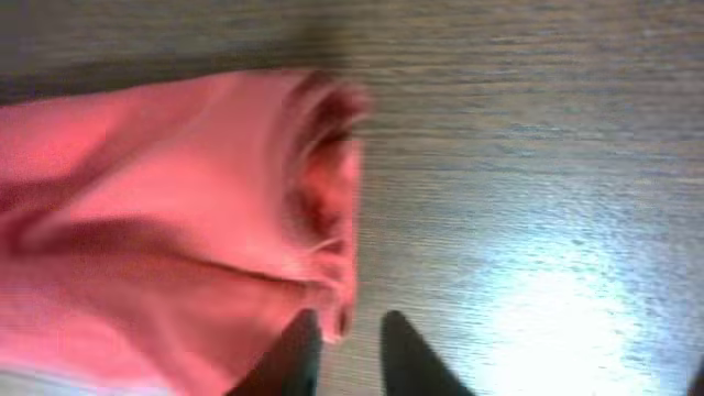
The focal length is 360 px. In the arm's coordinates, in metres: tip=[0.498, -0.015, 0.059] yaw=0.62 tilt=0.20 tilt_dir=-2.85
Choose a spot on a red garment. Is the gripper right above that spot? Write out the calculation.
Red garment: at (179, 186)
Going straight down, the gripper lands at: (378, 225)
Error right in the image ≈ -0.084 m
Error up in the image ≈ 0.016 m
Image right, in the arm's axes = (cos(yaw), sin(yaw)) = (cos(0.62), sin(0.62)) = (0.814, 0.581)
Image up, in the arm's axes = (-sin(yaw), cos(yaw)) = (-0.581, 0.814)
Move = error right * image right + error up * image up = -0.084 * (0.814, 0.581) + 0.016 * (-0.581, 0.814) = (-0.078, -0.036) m
Goal = tip + move = (0.498, -0.015) + (-0.078, -0.036) = (0.420, -0.051) m
Distance to move = sqrt((-0.078)^2 + (-0.036)^2) = 0.086 m
Lined up (within 0.02 m)? 0.086 >= 0.02, so no
